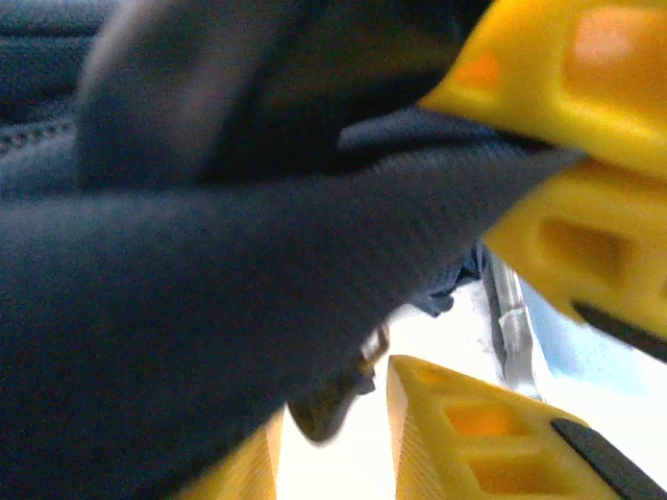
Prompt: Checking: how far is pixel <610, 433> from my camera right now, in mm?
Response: 223

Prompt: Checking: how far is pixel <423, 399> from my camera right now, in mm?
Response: 70

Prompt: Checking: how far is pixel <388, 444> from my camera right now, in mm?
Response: 188

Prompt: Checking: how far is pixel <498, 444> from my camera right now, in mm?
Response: 58

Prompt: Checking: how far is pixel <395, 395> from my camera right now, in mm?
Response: 82

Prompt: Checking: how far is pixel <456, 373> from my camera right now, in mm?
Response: 79

